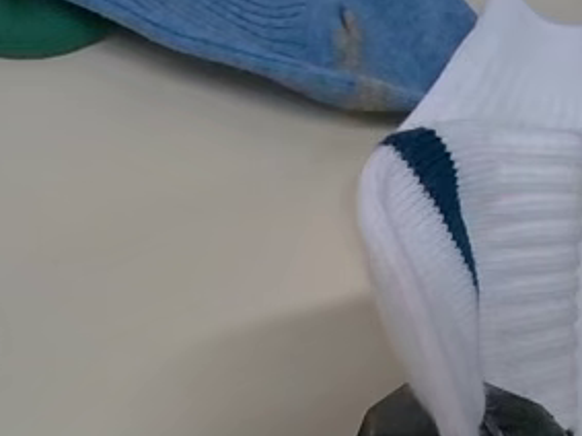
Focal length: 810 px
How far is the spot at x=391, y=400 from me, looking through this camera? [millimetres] 75
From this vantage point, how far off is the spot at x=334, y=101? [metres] 0.190
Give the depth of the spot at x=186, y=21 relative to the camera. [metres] 0.183
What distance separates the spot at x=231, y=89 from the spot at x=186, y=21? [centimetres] 1.8
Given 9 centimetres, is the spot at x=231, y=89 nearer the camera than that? No.
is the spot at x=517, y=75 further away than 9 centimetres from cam Yes.
